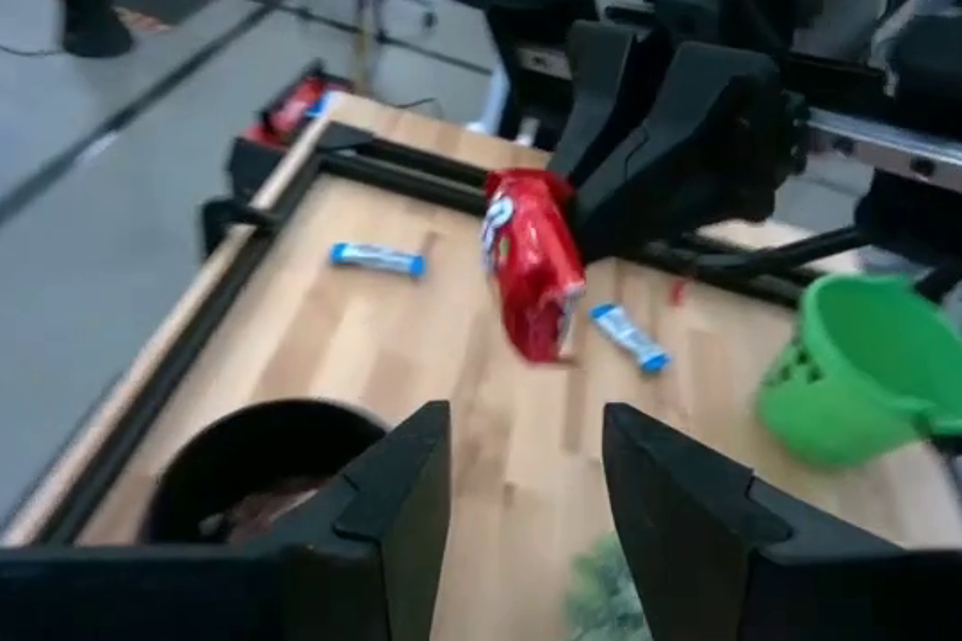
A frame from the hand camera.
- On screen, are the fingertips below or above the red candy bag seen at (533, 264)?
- Below.
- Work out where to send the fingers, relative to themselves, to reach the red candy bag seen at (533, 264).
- 0 centimeters right / 2 centimeters up / 4 centimeters forward.
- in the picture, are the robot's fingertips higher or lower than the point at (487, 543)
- Higher.
